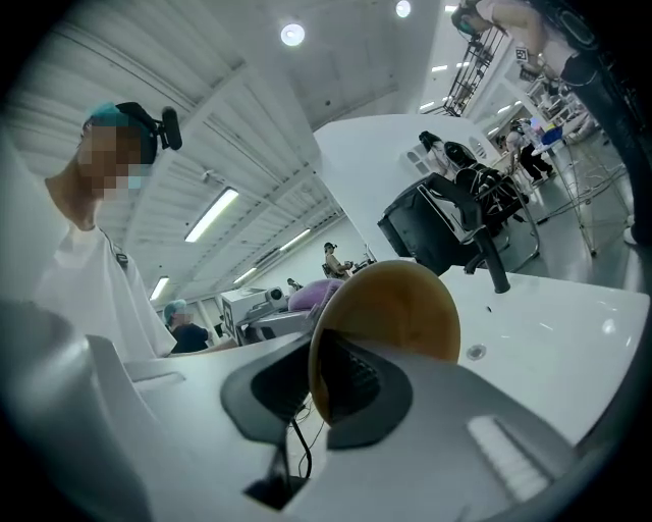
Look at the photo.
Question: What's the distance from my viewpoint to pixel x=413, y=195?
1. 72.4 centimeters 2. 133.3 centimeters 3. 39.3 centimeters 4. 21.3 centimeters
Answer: 2.

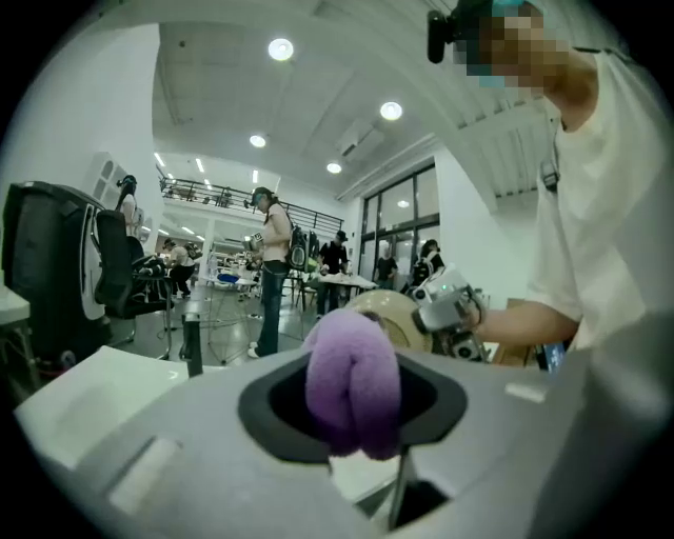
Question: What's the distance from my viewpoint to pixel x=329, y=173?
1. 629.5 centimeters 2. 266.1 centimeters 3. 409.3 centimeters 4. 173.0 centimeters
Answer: 1.

